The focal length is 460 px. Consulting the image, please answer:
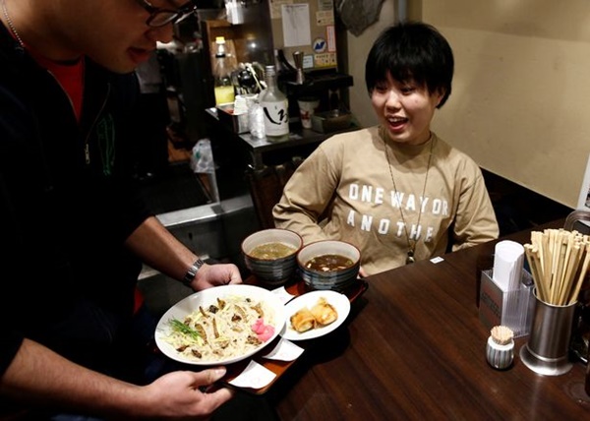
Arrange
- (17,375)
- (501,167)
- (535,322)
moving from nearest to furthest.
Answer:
(17,375), (535,322), (501,167)

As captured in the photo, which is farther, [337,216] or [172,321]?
[337,216]

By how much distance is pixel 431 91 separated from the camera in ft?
5.51

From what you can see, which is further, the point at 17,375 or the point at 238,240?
the point at 238,240

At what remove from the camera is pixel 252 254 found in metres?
1.41

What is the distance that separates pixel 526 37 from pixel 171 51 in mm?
4922

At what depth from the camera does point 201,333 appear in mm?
1175

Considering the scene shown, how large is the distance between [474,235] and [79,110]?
1.41m

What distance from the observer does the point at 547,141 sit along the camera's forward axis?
205 centimetres

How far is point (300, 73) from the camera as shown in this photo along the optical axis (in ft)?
8.83

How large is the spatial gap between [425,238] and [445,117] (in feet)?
3.79

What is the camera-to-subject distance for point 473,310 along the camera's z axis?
125cm

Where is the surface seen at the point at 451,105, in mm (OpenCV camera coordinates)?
(877, -585, 2557)

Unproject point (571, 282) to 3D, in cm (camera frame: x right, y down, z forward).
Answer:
(58, 15, 96)

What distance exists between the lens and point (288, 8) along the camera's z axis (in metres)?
2.85

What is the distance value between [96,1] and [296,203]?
1103mm

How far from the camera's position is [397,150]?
1808 millimetres

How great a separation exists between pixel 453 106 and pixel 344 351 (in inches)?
72.9

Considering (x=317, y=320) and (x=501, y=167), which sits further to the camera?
(x=501, y=167)

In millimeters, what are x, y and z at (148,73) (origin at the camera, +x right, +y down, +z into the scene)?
(-1555, -1461, 4871)

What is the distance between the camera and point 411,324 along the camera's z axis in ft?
3.97

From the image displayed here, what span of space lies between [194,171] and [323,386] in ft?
13.2

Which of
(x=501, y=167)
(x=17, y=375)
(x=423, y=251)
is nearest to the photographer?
(x=17, y=375)
